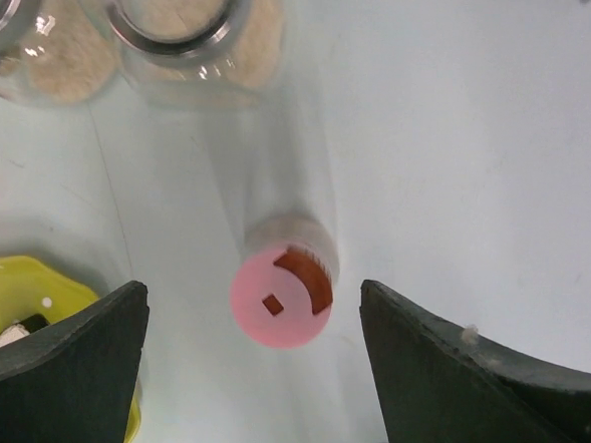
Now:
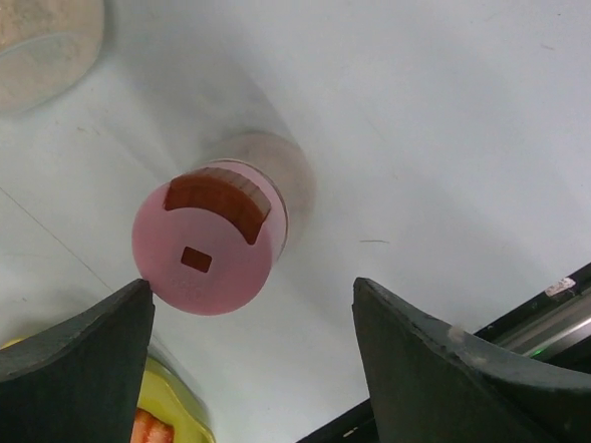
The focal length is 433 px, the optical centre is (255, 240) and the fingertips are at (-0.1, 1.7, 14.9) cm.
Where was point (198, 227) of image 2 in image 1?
[286, 285]
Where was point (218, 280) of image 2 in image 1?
[279, 325]
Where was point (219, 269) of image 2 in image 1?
[284, 318]
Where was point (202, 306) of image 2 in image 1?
[260, 336]
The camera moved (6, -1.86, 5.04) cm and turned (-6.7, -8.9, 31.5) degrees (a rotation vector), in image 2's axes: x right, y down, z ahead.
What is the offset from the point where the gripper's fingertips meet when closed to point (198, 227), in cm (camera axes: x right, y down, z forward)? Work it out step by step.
In image 1: (286, 285)
Lens distortion: small
Corrected for the turn = (286, 285) rotated by (6.7, 8.9, -31.5) degrees = (357, 195)
Parallax in x = 357 − 198 = 159 px
Pixels from centre = 357 − 255 = 102 px
Depth = (focal length × move right − pixels from centre × move ahead) ÷ parallax = (433 × 6 − 102 × 5.04) ÷ 159 = (2598 − 514.08) ÷ 159 = 2083.92 ÷ 159 = 13.1 cm
Right of the camera = (x − centre x) × depth ÷ focal length = (198 − 255) × 13.1 ÷ 433 = -1.7 cm
Down from the camera = (y − centre y) × depth ÷ focal length = (227 − 240) × 13.1 ÷ 433 = -0.4 cm
Offset = (right, down, depth) − fingertips = (-1.7, -0.4, 13.1) − (-0.1, 1.7, 14.9) = (-1.6, -2.1, -1.8) cm
Would closing now pinch that exact spot? no
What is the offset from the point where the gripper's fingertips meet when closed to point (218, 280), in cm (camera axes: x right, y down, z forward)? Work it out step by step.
In image 1: (279, 325)
Lens distortion: small
Corrected for the turn = (279, 325) rotated by (6.7, 8.9, -31.5) degrees = (372, 234)
Parallax in x = 372 − 218 = 154 px
Pixels from centre = 372 − 255 = 117 px
Depth = (focal length × move right − pixels from centre × move ahead) ÷ parallax = (433 × 6 − 117 × 5.04) ÷ 154 = (2598 − 589.68) ÷ 154 = 2008.32 ÷ 154 = 13.0 cm
Right of the camera = (x − centre x) × depth ÷ focal length = (218 − 255) × 13.0 ÷ 433 = -1.1 cm
Down from the camera = (y − centre y) × depth ÷ focal length = (280 − 240) × 13.0 ÷ 433 = 1.2 cm
Offset = (right, down, depth) − fingertips = (-1.1, 1.2, 13.0) − (-0.1, 1.7, 14.9) = (-1.0, -0.5, -1.9) cm
Would closing now pinch that exact spot? maybe
